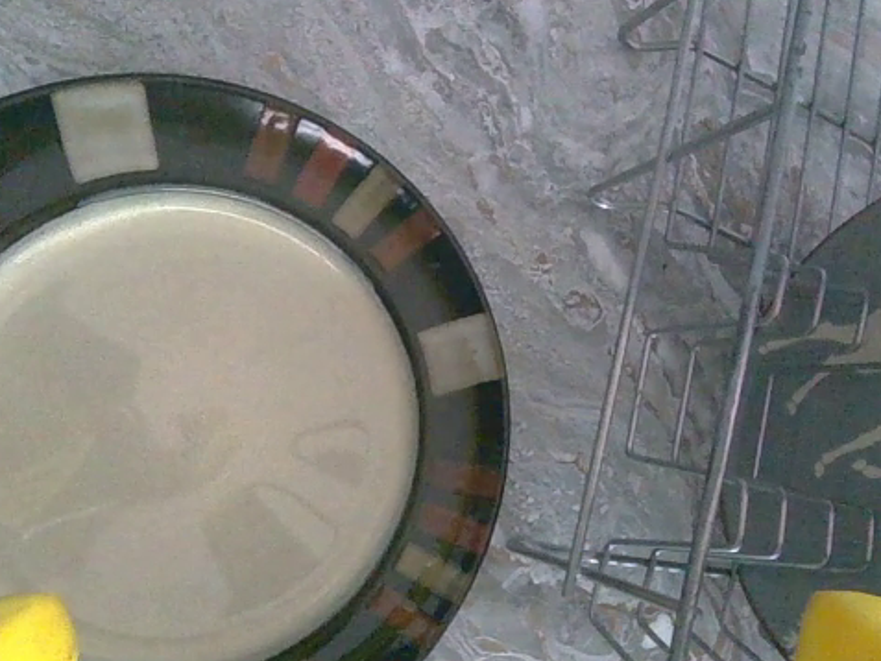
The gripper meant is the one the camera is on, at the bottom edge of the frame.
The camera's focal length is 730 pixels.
[INFO] the brown striped plate located at [39, 156] forward separation from the fingertips along the gripper's axis: 6 inches
[INFO] L/R offset from the fingertips to the brown striped plate located at [39, 156]: left 5 inches
